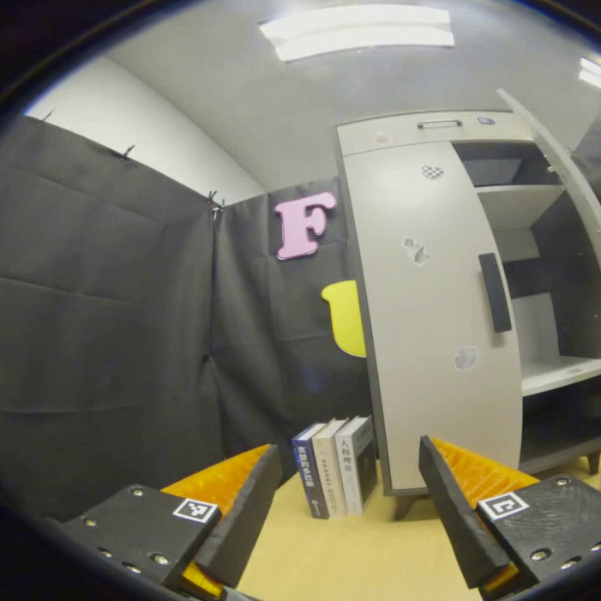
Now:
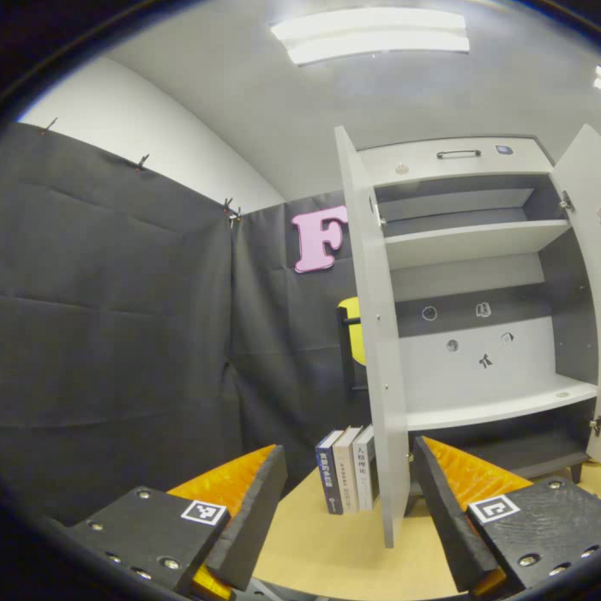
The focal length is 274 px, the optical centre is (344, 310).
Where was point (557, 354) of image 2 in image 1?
[559, 332]
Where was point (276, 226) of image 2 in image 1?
[259, 215]
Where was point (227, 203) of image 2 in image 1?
[211, 196]
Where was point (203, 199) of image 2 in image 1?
[187, 190]
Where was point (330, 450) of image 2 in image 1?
[309, 443]
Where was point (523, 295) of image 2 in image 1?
[518, 271]
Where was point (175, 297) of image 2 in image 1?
[153, 284]
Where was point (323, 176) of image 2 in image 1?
[307, 167]
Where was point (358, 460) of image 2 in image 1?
[343, 456]
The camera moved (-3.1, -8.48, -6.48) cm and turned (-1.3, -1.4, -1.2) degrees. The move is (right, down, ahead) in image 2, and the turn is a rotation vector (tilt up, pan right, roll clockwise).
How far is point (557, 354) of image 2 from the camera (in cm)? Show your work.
In image 1: (559, 332)
Lens distortion: too large to triangulate
Estimated depth ≈ 67.7 cm
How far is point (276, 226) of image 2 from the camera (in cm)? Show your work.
In image 1: (259, 215)
Lens distortion: too large to triangulate
Estimated depth ≈ 125.2 cm
